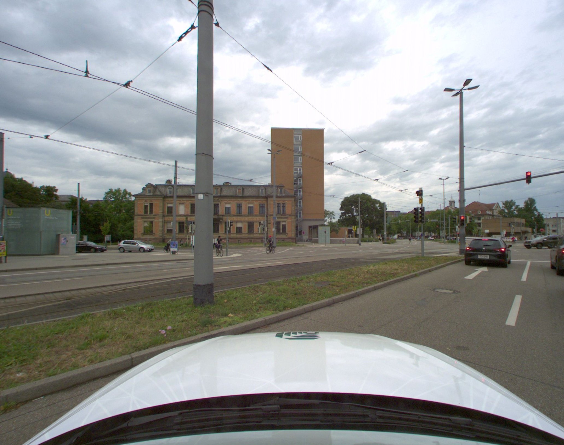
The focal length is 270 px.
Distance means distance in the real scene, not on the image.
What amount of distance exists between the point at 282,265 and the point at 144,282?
21.7 ft

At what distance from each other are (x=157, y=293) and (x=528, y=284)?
10842 millimetres

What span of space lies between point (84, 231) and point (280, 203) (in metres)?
42.1

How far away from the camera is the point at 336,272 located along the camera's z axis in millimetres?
9756

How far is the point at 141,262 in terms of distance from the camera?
1764 centimetres

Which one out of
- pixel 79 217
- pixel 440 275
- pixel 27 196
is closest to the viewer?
pixel 440 275

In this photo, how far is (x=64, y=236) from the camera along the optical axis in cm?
2451

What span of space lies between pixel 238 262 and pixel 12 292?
412 inches

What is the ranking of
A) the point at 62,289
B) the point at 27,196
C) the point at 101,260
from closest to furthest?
the point at 62,289, the point at 101,260, the point at 27,196

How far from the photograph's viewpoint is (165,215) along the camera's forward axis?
6104 cm

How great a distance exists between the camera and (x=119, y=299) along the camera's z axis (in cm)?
649

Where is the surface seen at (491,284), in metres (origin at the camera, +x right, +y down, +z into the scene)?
(6.37, 1.87, 7.73)

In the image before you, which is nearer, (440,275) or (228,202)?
(440,275)

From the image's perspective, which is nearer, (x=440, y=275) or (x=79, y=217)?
(x=440, y=275)

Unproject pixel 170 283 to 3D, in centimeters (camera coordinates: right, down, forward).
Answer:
(-356, 196, 869)

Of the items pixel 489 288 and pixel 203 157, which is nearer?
pixel 203 157

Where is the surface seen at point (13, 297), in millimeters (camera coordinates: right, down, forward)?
(-6566, 1837, 6785)

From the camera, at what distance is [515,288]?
7.17 meters

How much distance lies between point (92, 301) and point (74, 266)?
11345 millimetres

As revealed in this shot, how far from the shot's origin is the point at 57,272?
12244mm

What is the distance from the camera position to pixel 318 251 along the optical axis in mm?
29338

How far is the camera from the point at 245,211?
61533 mm

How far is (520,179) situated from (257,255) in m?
21.4
